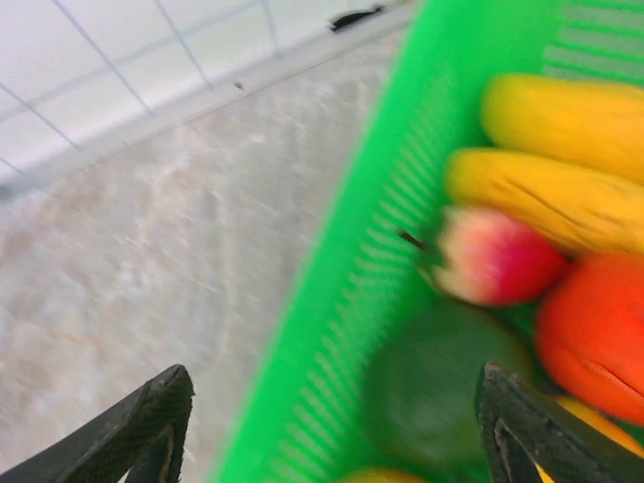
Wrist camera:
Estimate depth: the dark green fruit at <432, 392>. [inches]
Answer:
6.5 in
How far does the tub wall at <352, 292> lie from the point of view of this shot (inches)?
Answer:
7.0 in
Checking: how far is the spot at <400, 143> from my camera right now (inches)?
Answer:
7.3 in
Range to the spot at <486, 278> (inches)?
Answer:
7.1 in
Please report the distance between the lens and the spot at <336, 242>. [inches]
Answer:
6.5 in
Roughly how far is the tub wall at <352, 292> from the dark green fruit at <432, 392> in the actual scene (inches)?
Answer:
2.1 in
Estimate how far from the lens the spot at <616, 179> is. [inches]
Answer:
7.4 in
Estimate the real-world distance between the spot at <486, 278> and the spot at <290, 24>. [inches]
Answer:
10.9 in
